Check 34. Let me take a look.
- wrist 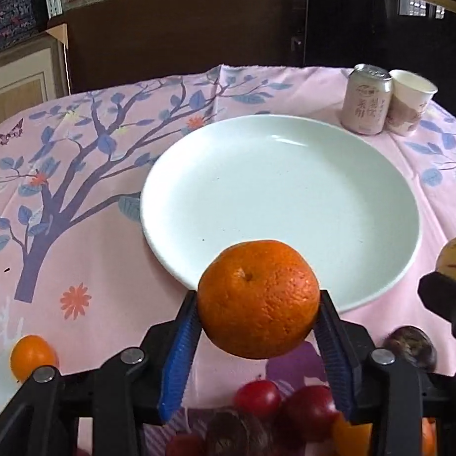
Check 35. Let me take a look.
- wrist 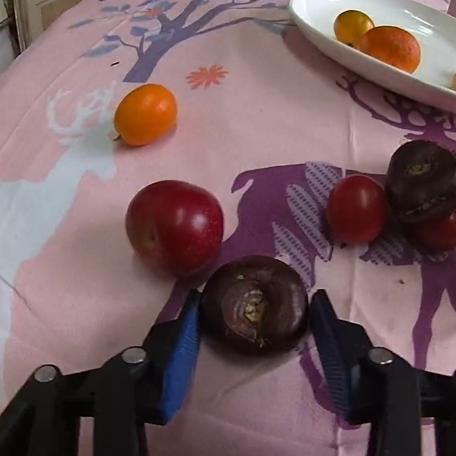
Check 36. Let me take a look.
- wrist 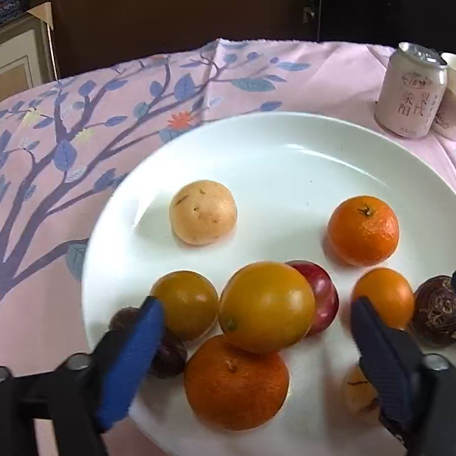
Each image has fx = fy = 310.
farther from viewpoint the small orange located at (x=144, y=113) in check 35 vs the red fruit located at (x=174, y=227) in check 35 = the small orange
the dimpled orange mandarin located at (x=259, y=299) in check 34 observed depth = 0.099 m
